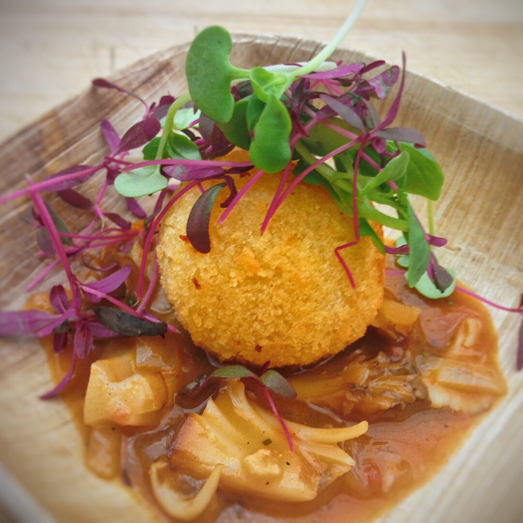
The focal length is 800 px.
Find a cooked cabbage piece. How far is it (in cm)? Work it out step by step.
Position in the image: (259, 449)
Opposite edges: (176, 435), (350, 466)
Apparent size = sqrt((350 - 176)^2 + (466 - 435)^2) = 177 px
Real size ≈ 3.9 cm
Depth = focal length * real size / apparent size = 800 * 3.9 / 177 = 17.6 cm
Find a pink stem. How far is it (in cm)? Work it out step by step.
Position in the image: (187, 163)
Opposite edges: (122, 170), (250, 162)
Apparent size = sqrt((250 - 122)^2 + (170 - 162)^2) = 128 px
Real size ≈ 3.0 cm
Depth = focal length * real size / apparent size = 800 * 3.0 / 128 = 18.8 cm
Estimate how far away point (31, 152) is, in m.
0.203
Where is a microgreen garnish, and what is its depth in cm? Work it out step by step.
Position in the image: (264, 384)
Opposite edges: (225, 365), (293, 444)
Apparent size = sqrt((293 - 225)^2 + (444 - 365)^2) = 104 px
Real size ≈ 2.4 cm
Depth = focal length * real size / apparent size = 800 * 2.4 / 104 = 18.5 cm
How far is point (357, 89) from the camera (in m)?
0.185
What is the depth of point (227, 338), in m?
0.188
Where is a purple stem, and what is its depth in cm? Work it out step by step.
Position in the image: (56, 243)
Opposite edges: (30, 179), (79, 314)
Apparent size = sqrt((79 - 30)^2 + (314 - 179)^2) = 144 px
Real size ≈ 3.4 cm
Depth = focal length * real size / apparent size = 800 * 3.4 / 144 = 18.9 cm
